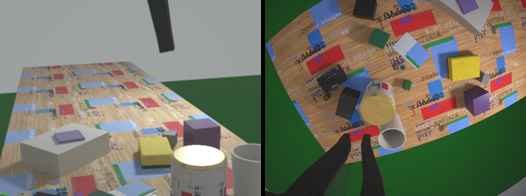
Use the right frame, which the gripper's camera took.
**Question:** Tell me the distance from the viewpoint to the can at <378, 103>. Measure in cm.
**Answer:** 27.0 centimetres

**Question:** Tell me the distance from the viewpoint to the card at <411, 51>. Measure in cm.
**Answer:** 33.9 centimetres

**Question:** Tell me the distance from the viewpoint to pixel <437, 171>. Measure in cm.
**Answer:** 179.7 centimetres

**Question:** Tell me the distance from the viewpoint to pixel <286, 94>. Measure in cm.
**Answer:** 120.9 centimetres

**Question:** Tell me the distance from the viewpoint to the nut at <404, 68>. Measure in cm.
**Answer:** 35.0 centimetres

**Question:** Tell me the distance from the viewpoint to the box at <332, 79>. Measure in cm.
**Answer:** 33.0 centimetres

